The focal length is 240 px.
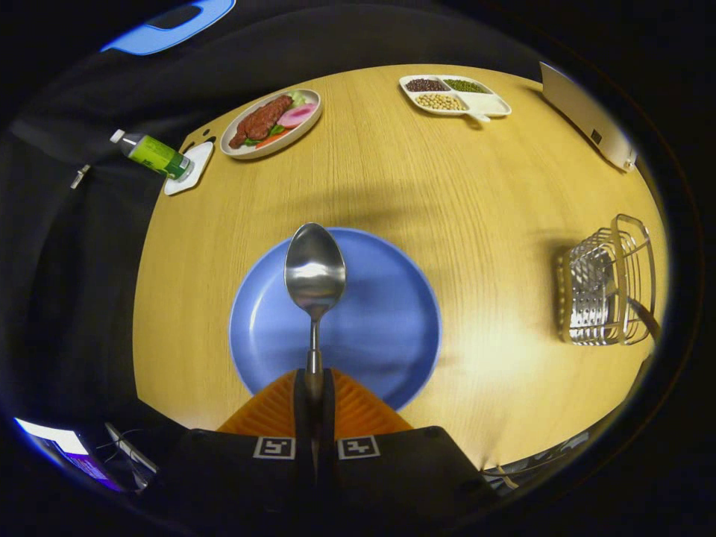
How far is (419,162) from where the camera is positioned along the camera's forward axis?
254mm

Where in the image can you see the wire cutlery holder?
(605, 287)

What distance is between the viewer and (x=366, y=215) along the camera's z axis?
9.98 inches

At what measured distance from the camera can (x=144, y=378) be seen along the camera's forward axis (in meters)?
0.284

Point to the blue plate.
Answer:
(371, 335)

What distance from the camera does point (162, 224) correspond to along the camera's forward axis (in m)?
0.367

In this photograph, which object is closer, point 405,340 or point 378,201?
point 405,340

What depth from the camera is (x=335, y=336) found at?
0.711 feet

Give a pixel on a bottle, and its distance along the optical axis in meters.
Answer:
[153,154], 0.292 meters

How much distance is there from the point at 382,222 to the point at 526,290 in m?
0.164

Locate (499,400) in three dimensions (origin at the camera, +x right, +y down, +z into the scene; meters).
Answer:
(0.138, 0.133, 0.165)

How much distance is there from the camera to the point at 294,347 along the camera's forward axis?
0.220m

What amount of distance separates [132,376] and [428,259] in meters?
0.896

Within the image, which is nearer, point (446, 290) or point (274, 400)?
point (274, 400)

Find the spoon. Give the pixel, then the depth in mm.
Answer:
(315, 280), 155 mm

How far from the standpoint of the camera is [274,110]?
0.328m

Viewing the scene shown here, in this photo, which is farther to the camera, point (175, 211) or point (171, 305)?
point (175, 211)

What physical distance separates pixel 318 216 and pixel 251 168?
0.577 ft

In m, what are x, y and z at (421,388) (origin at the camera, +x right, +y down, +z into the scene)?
(0.053, 0.103, 0.162)

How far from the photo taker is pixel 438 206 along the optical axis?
234 millimetres

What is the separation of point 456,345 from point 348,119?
366 millimetres

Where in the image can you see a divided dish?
(454,95)
